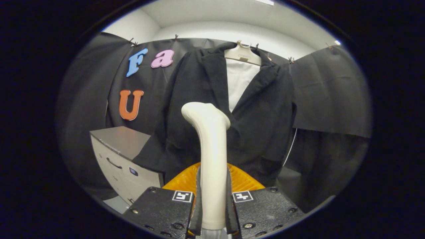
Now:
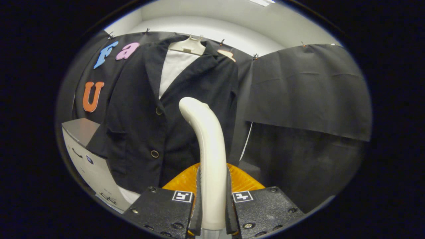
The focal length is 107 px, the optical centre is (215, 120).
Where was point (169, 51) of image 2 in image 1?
[228, 61]
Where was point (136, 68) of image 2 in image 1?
[195, 78]
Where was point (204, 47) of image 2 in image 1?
[257, 56]
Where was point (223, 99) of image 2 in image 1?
[286, 110]
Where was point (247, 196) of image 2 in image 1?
on the gripper
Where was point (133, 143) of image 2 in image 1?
hidden
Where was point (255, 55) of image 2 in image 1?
[290, 59]
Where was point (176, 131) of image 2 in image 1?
[250, 144]
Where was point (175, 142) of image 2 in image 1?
[249, 155]
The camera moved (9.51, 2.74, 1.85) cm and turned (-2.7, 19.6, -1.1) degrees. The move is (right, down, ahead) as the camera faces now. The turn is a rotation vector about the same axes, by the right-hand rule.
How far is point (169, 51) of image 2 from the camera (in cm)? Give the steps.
Same point in image 1: (228, 61)
Lens distortion: too large to triangulate
Depth ≈ 25.1 cm
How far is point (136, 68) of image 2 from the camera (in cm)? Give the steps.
Same point in image 1: (195, 78)
Lens distortion: too large to triangulate
Depth ≈ 21.2 cm
